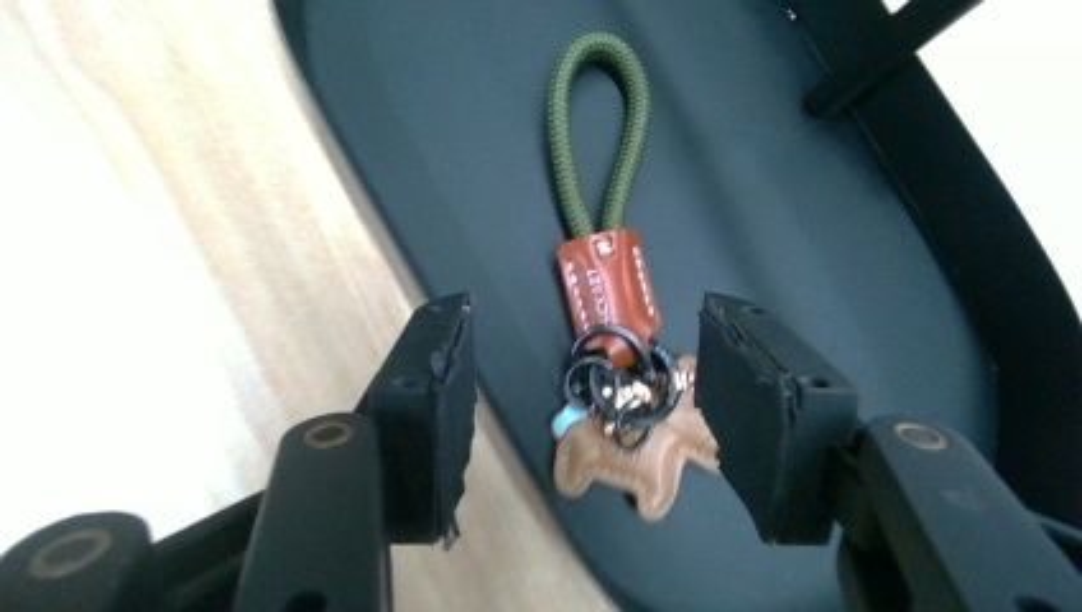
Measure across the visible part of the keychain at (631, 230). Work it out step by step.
Actual span ≈ 13.8 cm
Edge pixels: (630, 49), (634, 493)
Span in pixels = √((634 − 630)² + (493 − 49)²) = 444 px
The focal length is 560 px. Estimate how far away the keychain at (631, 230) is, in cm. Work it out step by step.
Distance = focal length × actual span / span in pixels = 560 × 13.8 / 444 = 17.4 cm
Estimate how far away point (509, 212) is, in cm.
17.4
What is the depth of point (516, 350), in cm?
16.9
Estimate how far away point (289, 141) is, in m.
0.172
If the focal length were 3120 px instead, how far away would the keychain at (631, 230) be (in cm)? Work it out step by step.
Distance = focal length × actual span / span in pixels = 3120 × 13.8 / 444 = 97.0 cm
